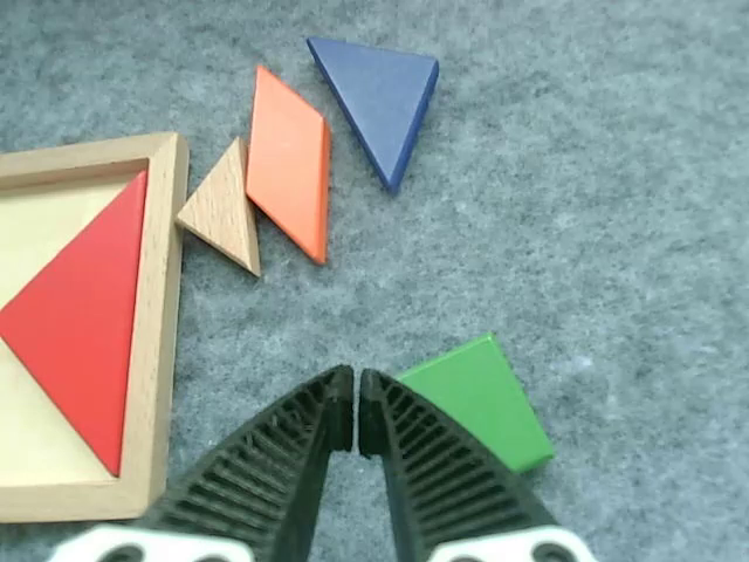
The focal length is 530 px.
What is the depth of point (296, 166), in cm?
16.6
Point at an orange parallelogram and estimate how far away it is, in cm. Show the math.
Position in the image: (288, 158)
Edge pixels: (249, 163), (328, 166)
Span in the image = sqrt((328 - 249)**2 + (166 - 163)**2) = 79 px
True span ~ 2.6 cm
Distance from the camera = focal length * true span / span in the image = 530 * 2.6 / 79 = 17.4 cm
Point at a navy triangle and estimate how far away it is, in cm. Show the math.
Position in the image: (380, 94)
Edge pixels: (348, 118), (438, 68)
Span in the image = sqrt((438 - 348)**2 + (118 - 68)**2) = 103 px
True span ~ 3.3 cm
Distance from the camera = focal length * true span / span in the image = 530 * 3.3 / 103 = 17.0 cm
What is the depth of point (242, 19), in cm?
20.1
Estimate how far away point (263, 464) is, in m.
0.091
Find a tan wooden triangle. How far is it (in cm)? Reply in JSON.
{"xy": [222, 211], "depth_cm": 16.5}
